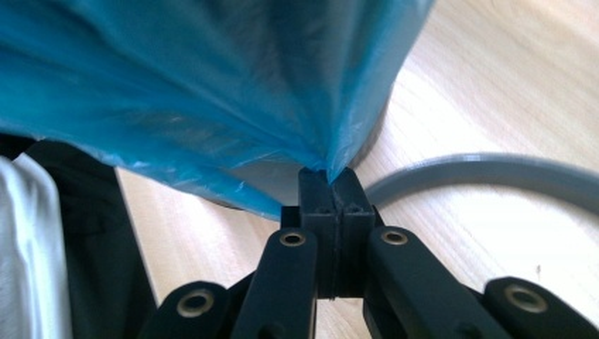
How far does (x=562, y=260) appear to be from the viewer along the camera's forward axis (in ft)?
0.590

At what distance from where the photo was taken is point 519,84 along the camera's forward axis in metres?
0.227

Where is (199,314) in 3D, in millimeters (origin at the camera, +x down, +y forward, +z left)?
(25, 52, 17)

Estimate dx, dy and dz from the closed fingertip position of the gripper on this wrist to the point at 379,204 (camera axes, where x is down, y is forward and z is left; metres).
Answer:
(0.017, 0.093, -0.045)

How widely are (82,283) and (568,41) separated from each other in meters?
0.441

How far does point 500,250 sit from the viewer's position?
0.614ft

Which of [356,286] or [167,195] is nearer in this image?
[356,286]

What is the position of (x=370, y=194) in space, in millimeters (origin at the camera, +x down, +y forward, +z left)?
(16, 195, -46)

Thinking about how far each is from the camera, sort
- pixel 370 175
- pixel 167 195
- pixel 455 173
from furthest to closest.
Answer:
pixel 167 195 → pixel 370 175 → pixel 455 173

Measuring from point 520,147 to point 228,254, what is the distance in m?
0.215

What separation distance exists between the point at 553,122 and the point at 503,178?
0.061 metres

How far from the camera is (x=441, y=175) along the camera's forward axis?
200mm

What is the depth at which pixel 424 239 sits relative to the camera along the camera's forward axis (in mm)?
197

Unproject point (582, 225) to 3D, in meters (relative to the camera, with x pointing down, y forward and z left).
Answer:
(0.034, 0.185, -0.172)

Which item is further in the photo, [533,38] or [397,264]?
[533,38]

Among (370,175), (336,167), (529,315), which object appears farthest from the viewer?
(370,175)

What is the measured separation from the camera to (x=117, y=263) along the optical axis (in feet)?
0.934

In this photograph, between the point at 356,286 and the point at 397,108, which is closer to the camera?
the point at 356,286

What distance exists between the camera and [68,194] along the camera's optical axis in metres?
0.319

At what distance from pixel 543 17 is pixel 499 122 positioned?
10.6cm

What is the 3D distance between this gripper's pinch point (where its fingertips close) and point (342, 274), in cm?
3.8

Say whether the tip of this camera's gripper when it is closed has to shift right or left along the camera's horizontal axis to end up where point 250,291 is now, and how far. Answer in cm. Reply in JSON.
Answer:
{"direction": "left", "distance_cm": 1.7}

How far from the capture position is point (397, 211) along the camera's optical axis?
20.7cm

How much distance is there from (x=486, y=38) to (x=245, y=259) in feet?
0.837

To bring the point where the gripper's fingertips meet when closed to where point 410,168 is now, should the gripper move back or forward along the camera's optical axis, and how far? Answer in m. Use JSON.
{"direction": "forward", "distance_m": 0.082}

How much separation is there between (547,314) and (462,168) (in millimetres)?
160

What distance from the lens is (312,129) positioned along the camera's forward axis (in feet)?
0.347
